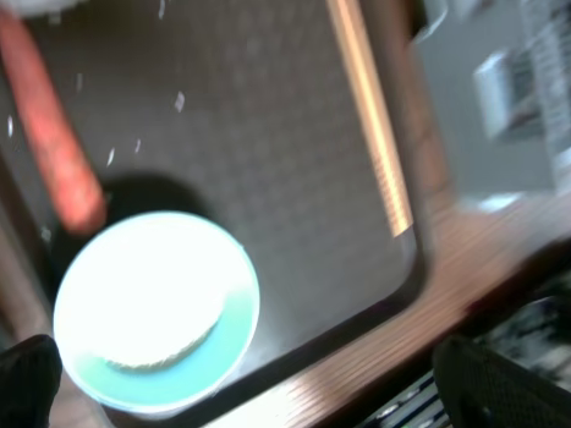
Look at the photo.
the spot at (427,268) depth from viewpoint (mm) ... 384
the spot at (149,37) z-depth (mm) ... 254
depth difference (the spot at (383,199) farther than the spot at (119,23)) (mm) ... 107
the spot at (383,199)–the spot at (119,23) distance (mm) ... 244
